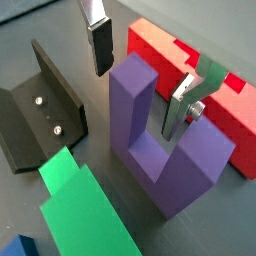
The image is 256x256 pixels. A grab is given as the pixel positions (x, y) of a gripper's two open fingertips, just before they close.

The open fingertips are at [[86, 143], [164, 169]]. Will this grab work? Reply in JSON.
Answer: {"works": false, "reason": "finger_hits_object"}

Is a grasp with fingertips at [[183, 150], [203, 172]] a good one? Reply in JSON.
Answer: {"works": false, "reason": "too_narrow"}

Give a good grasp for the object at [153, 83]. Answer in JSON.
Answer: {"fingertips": [[88, 110], [159, 131]]}

